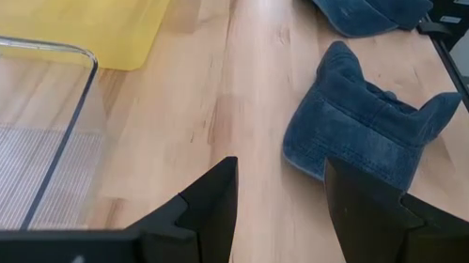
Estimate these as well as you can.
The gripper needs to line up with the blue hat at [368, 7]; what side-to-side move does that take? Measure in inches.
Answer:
right by 6.4
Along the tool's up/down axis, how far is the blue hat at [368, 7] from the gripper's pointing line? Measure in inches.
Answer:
up by 2.3
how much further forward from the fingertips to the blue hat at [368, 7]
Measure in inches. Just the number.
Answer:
15.8
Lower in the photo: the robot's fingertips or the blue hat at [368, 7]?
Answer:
the robot's fingertips
